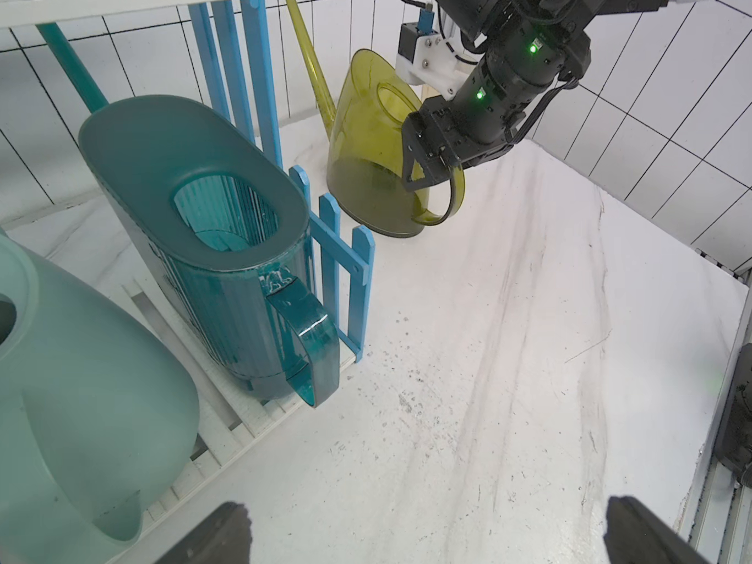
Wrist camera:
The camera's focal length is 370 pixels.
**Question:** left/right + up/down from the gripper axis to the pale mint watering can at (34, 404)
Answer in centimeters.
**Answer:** In the gripper's frame, pointing the fingers straight at the pale mint watering can at (34, 404) calls for a shift of 17.2 cm to the left and 2.8 cm down.

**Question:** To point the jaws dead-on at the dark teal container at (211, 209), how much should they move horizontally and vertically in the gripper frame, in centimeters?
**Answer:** To line the gripper up with the dark teal container at (211, 209) in its own frame, it should move 12.6 cm to the left and 3.1 cm up.

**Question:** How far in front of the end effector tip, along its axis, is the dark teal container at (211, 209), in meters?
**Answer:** The dark teal container at (211, 209) lies ahead of the gripper tips, along the gripper axis, by 0.173 m.

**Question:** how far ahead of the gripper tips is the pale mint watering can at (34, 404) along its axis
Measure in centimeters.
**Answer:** Along the gripper's pointing direction, the pale mint watering can at (34, 404) lies ahead of the fingertips by 6.9 cm.

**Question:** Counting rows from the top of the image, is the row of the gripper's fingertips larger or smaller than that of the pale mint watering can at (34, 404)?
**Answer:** The row number is larger for the gripper's fingertips.

